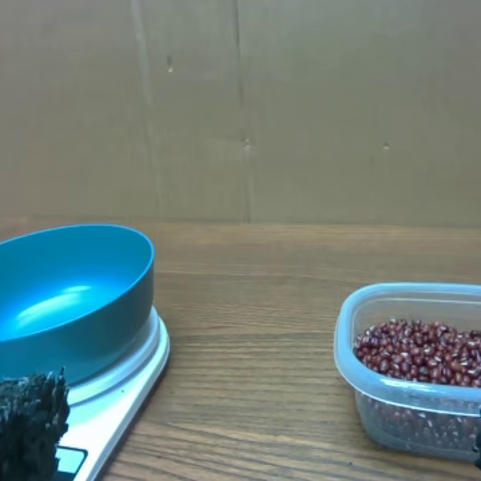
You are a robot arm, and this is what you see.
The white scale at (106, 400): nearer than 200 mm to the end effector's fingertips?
No
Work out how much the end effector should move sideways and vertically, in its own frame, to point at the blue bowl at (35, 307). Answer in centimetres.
Move 22.0 cm left and 14.5 cm down.
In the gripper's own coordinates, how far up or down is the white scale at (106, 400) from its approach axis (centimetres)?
Move 16.6 cm down.
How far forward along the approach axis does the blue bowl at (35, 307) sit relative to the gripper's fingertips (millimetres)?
250 mm along the approach axis.
